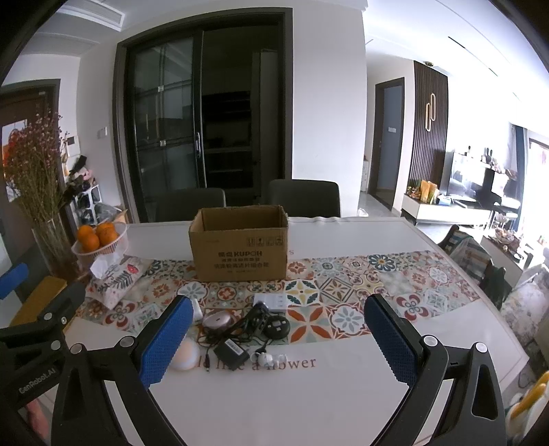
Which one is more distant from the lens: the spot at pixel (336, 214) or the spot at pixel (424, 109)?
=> the spot at pixel (424, 109)
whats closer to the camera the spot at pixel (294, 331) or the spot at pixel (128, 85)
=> the spot at pixel (294, 331)
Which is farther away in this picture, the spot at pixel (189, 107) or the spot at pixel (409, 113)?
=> the spot at pixel (409, 113)
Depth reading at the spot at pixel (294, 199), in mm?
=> approximately 1048 mm
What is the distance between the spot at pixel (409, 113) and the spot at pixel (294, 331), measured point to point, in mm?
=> approximately 3063 mm
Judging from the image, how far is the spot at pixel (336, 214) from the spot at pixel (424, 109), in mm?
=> approximately 2449 mm
